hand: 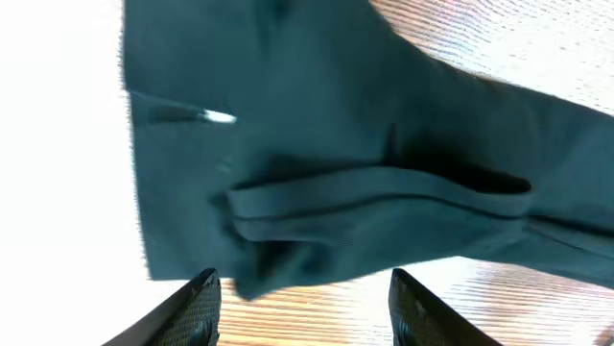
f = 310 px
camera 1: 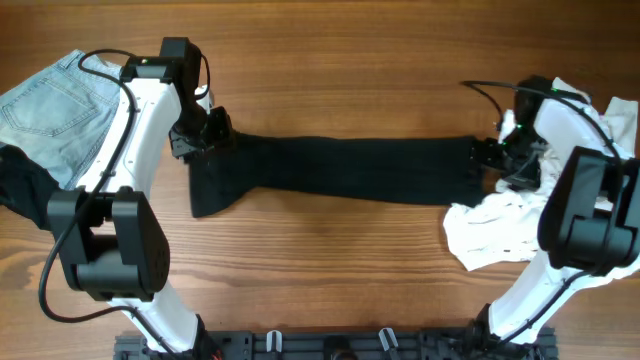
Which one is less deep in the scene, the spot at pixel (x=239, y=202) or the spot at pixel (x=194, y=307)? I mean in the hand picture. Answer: The nearer one is the spot at pixel (x=194, y=307).
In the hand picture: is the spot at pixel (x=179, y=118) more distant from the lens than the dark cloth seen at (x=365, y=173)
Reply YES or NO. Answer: NO
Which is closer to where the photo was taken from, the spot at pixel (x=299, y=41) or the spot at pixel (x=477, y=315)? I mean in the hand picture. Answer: The spot at pixel (x=299, y=41) is closest.
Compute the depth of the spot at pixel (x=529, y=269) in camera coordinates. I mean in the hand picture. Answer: Around 272 millimetres.
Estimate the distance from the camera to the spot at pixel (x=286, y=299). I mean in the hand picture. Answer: It's about 243 millimetres away.
